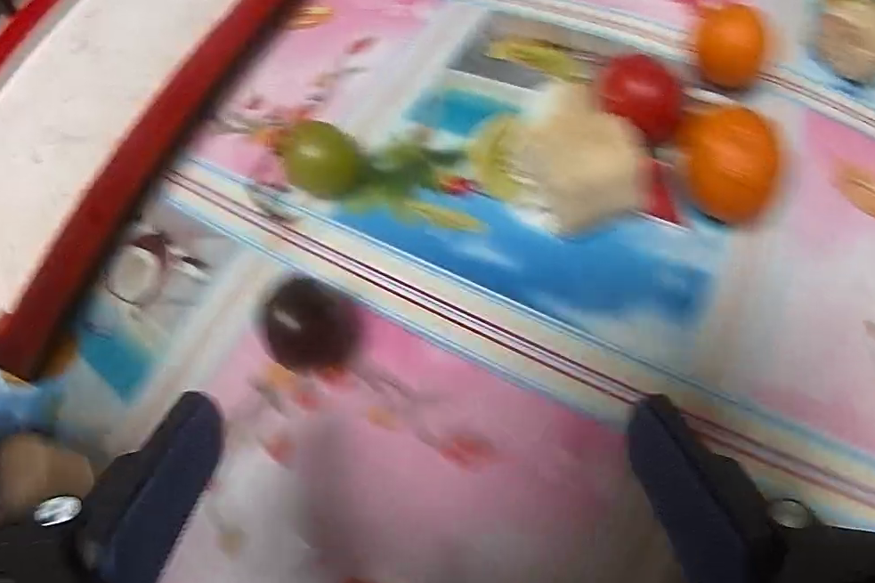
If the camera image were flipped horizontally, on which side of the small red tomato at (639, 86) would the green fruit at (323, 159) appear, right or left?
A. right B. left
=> A. right
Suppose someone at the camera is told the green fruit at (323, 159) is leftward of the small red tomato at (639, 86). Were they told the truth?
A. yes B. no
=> A. yes
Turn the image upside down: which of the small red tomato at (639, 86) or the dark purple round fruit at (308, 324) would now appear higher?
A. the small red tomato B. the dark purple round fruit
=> B. the dark purple round fruit
